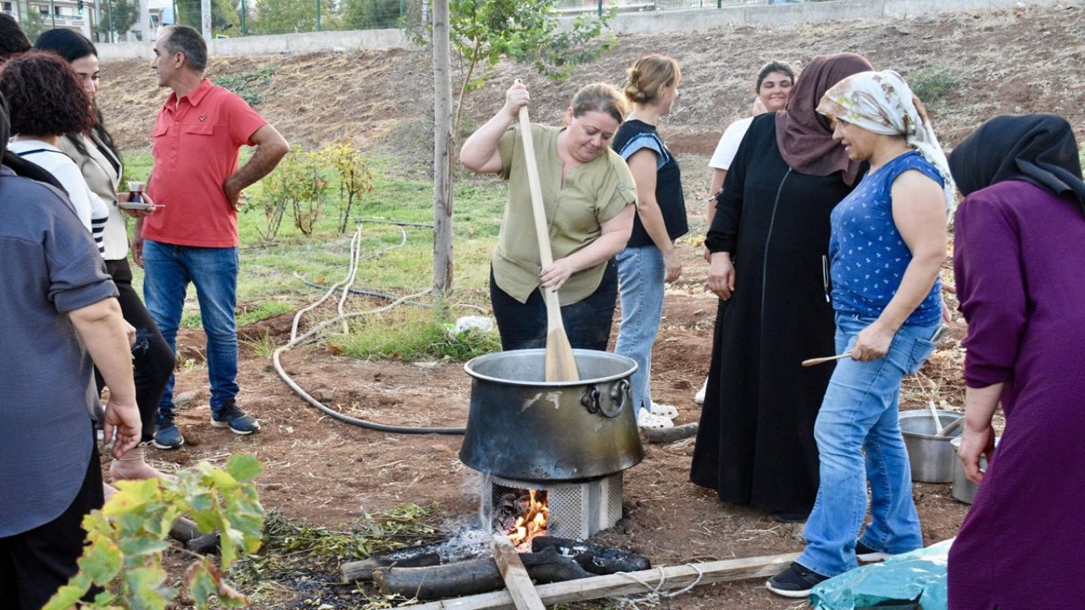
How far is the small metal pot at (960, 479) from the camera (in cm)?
468.4
